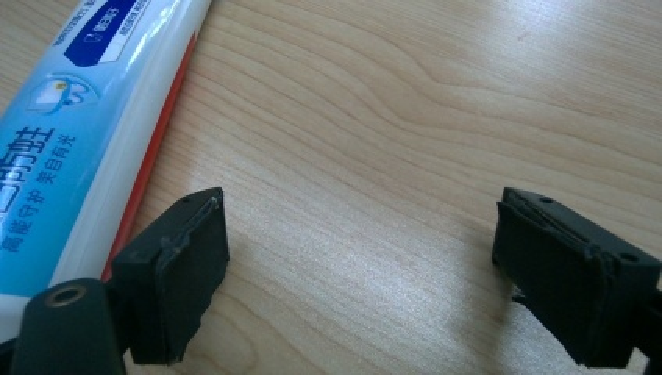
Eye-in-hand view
Query: Need the closer of the toothpaste tube at (94, 133) and the spot at (364, 211) to the camera.
Result: The toothpaste tube at (94, 133)
Query: From this vantage point, how far off is the spot at (480, 88)? Roughly is fine.
Result: 137 mm
Query: What is the depth value of the spot at (411, 160)? Roughly is fine.
Result: 121 mm
